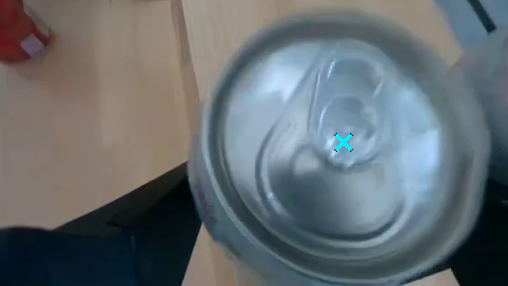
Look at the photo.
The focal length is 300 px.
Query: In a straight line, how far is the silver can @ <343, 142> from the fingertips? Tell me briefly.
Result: My estimate: 39mm.
